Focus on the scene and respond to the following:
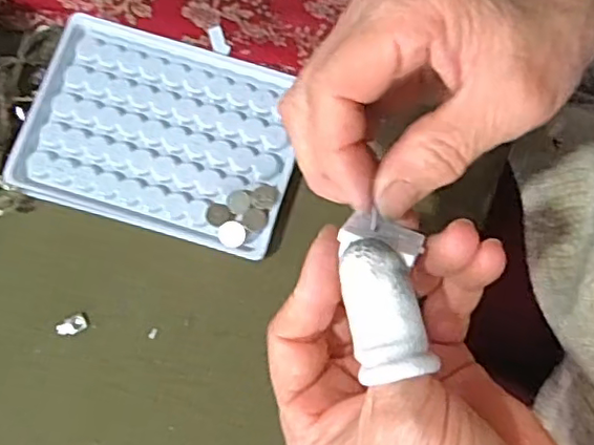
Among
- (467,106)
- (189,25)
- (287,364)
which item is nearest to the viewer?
(467,106)

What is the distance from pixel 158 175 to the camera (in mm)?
304

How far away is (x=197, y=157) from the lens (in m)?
0.307

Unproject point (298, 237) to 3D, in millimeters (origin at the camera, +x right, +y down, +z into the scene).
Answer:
(1, 7, 302)

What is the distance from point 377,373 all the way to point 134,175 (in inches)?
6.39

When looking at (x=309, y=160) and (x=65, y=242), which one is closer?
(x=309, y=160)

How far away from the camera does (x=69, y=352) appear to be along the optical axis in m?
0.295

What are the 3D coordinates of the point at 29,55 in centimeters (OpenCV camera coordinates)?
(-14.3, -9.0, 33.6)

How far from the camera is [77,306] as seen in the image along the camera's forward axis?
0.984 feet

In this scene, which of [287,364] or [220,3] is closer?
[287,364]

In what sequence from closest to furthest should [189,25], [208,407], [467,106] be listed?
[467,106] → [208,407] → [189,25]

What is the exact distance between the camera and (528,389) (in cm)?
37.7

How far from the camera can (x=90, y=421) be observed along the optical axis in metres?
0.286

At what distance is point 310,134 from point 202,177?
0.343ft

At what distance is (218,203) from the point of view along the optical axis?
0.300m

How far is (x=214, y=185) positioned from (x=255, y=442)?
12.0 cm

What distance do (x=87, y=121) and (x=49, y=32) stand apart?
0.068 m

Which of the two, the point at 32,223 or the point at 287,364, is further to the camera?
the point at 32,223

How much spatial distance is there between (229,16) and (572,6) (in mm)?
184

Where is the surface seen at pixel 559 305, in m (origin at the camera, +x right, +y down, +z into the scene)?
(0.136, 0.043, 0.328)

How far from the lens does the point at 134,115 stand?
0.311 metres

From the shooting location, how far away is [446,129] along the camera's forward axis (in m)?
0.204

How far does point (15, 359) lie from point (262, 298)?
0.120m
